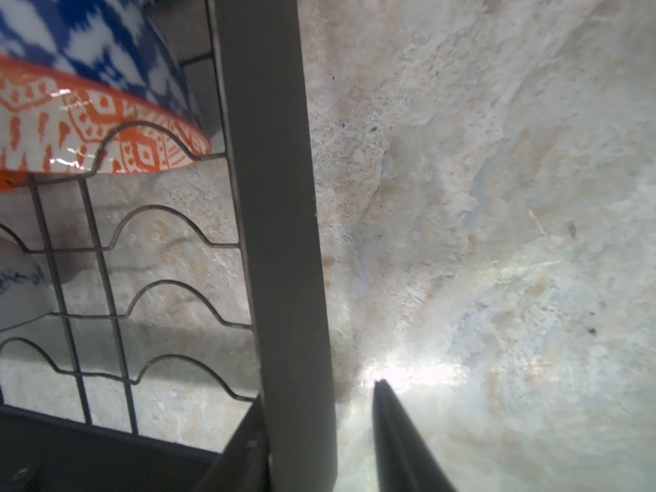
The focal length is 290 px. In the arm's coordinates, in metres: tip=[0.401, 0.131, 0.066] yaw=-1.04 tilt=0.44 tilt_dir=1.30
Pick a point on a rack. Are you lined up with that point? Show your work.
Rack: at (297, 467)
Going straight down, the gripper lands at: (355, 325)
Gap right in the picture ≈ -0.001 m
Gap up in the picture ≈ -0.005 m
Picture right, in the arm's axes = (cos(yaw), sin(yaw)) = (cos(-1.04), sin(-1.04)) = (0.506, -0.862)
Picture up, in the arm's axes = (-sin(yaw), cos(yaw)) = (0.862, 0.506)
Move = gap right * picture right + gap up * picture up = -0.001 * (0.506, -0.862) + (-0.005) * (0.862, 0.506) = (-0.005, -0.002) m
Target = tip + move = (0.401, 0.131) + (-0.005, -0.002) = (0.396, 0.129) m
Length of the move = sqrt((-0.005)^2 + (-0.002)^2) = 0.005 m
Lined up (within 0.02 m)? 0.005 < 0.02, so yes
